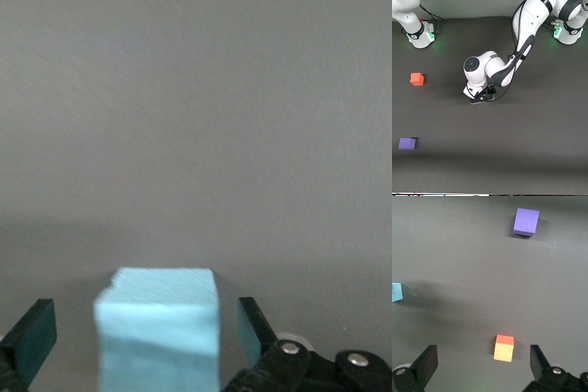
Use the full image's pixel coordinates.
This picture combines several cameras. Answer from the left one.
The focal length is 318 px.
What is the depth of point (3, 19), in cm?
20.1
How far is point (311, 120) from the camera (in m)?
0.19
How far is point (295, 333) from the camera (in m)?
0.20
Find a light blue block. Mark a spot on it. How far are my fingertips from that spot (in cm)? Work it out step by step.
Where the fingertips would meet: pixel (148, 318), depth ≈ 16.4 cm
Light blue block: pixel (158, 327), depth ≈ 15.7 cm
Ahead = object depth − fingertip depth = 15.7 − 16.4 = -0.7 cm
Right of the fingertips ≈ 0.6 cm
Down from the fingertips ≈ 0.2 cm
Total distance = √(ahead² + right² + down²) = √((-0.7)² + 0.6² + 0.2²) = 0.9 cm
